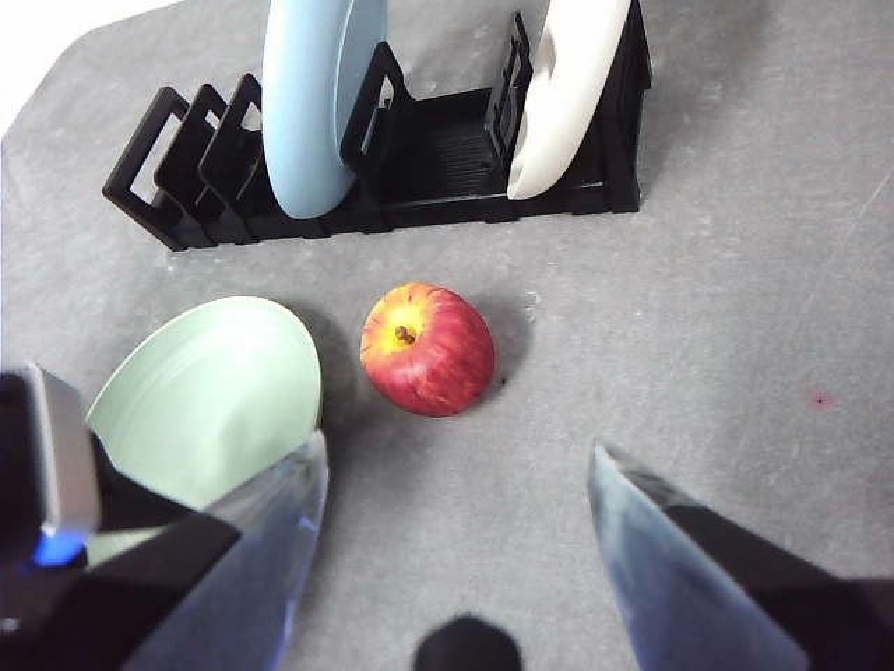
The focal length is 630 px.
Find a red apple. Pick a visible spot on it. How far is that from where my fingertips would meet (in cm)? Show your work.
Where the fingertips would meet: pixel (457, 455), depth ≈ 13.4 cm
Red apple: pixel (426, 351), depth ≈ 31.9 cm
Ahead = object depth - fingertip depth = 31.9 - 13.4 = 18.5 cm
Right of the fingertips ≈ -1.6 cm
Down from the fingertips ≈ -1.7 cm
Distance = sqrt(ahead^2 + right^2 + down^2) = sqrt(18.5^2 + (-1.6)^2 + (-1.7)^2) = 18.6 cm
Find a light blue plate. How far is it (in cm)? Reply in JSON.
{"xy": [323, 98], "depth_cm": 35.4}
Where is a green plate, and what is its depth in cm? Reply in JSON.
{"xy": [211, 385], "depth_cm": 45.4}
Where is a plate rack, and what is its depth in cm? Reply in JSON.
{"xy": [435, 155], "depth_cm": 47.2}
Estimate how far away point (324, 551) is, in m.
0.36
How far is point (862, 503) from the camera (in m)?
0.27
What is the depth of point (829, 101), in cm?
37.3
